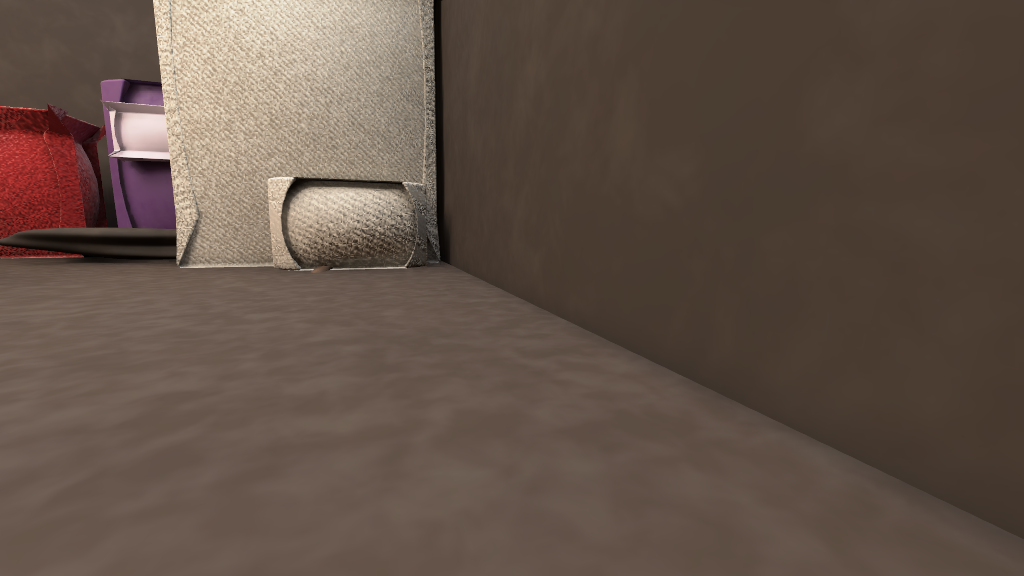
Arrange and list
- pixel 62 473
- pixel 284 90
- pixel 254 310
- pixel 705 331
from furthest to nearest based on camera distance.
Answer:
1. pixel 284 90
2. pixel 254 310
3. pixel 705 331
4. pixel 62 473

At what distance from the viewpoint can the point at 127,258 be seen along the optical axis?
1.762 metres

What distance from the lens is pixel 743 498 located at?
259 millimetres

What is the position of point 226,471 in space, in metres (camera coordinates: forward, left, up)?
(0.282, 0.191, -0.123)

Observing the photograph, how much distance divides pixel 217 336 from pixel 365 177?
3.719ft

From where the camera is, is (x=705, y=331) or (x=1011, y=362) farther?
(x=705, y=331)

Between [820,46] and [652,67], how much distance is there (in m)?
0.209

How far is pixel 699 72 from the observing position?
1.414ft

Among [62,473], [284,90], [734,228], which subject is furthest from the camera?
[284,90]

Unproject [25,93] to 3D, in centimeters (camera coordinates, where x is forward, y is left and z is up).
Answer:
(219.5, 254.0, 101.6)

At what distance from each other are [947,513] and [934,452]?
34mm

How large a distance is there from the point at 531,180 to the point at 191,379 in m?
0.654

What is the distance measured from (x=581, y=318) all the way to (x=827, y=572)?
1.624ft

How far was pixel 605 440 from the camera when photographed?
32.8 cm

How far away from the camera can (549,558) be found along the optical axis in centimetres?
21.1

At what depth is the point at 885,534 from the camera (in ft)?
0.755

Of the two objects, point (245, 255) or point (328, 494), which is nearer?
point (328, 494)

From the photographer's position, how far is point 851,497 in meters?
0.261

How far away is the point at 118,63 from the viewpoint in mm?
2299

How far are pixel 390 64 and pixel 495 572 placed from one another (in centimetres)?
177.0

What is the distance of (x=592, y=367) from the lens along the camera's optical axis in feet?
1.630

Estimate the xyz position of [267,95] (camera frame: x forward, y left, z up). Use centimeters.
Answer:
(145.5, 84.7, 66.6)

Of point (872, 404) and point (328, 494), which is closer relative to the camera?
point (328, 494)
